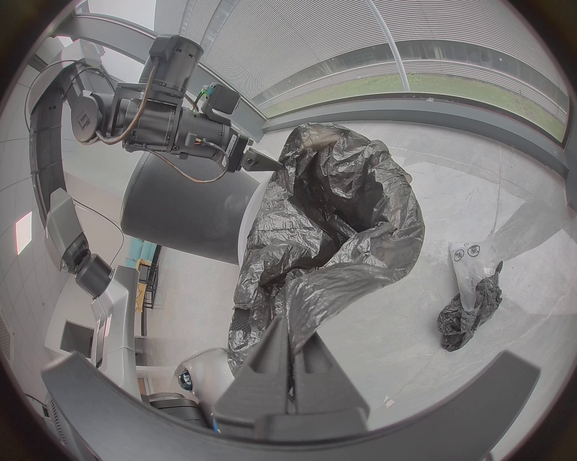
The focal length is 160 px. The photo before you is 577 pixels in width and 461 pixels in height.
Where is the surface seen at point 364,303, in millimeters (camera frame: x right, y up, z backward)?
(172, -162, -308)

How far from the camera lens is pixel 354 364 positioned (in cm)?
26.5

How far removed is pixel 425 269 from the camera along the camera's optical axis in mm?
250

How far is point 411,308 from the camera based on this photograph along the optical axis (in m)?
0.242

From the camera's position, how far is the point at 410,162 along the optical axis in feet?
1.023

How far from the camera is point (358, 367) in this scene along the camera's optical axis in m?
0.257

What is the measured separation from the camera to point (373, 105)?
0.376 meters

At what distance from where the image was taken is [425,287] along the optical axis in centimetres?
23.9

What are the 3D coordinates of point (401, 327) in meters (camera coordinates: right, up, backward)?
(0.233, -0.197, -0.240)

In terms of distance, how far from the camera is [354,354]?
0.904 feet

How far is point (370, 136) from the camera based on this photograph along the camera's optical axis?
1.355 ft

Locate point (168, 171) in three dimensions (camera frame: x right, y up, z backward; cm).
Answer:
(-25.5, 12.7, -26.7)
